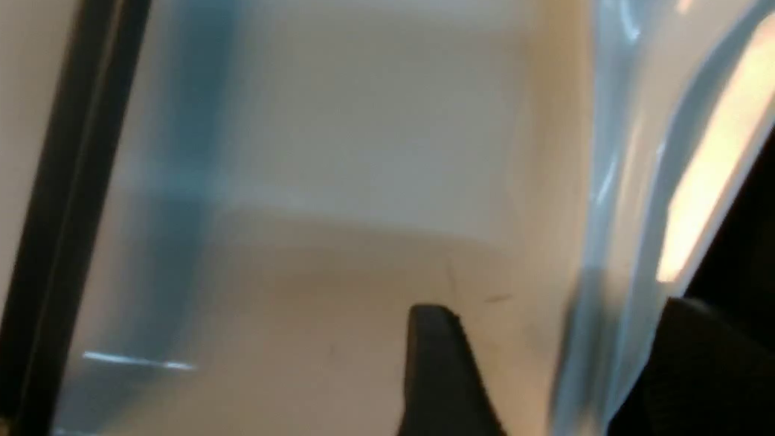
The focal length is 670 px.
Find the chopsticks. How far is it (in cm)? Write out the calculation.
Position in the image: (69, 198)
Edges: (40, 159), (109, 176)
Apparent size = √((109 − 40)² + (176 − 159)²) = 71 px
Actual size ≈ 1.4 cm
Distance from the camera = focal length × actual size / apparent size = 670 × 1.4 / 71 = 13.2 cm
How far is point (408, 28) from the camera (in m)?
0.130
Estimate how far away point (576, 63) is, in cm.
13.5
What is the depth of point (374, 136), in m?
0.137
